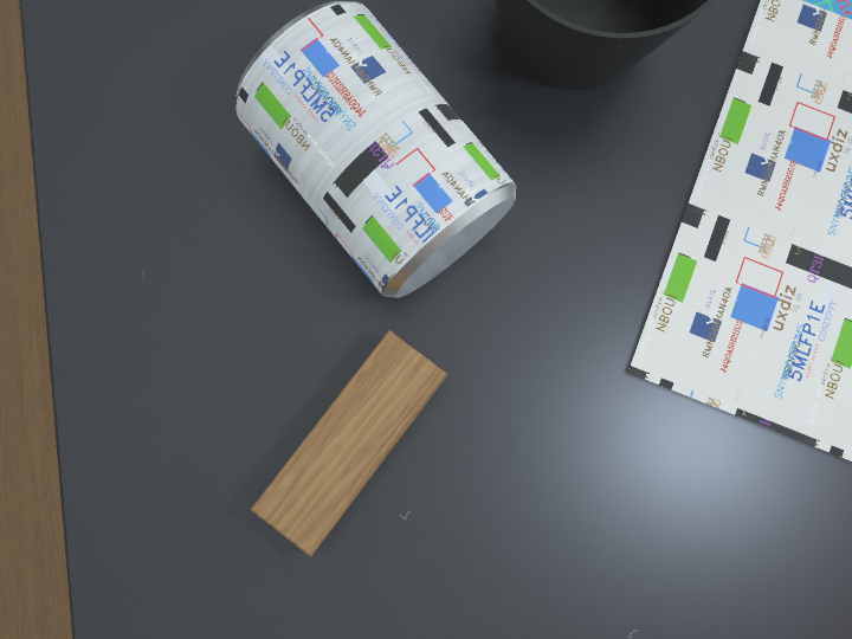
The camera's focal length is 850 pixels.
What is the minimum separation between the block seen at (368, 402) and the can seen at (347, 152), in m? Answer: 0.014
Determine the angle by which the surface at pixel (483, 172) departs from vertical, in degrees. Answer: 52
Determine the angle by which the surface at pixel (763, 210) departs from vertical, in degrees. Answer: 90
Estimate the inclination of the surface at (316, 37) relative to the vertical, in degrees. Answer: 84
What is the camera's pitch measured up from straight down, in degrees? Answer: 9
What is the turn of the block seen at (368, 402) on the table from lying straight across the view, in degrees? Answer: 53
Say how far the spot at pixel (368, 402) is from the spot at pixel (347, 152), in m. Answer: 0.107
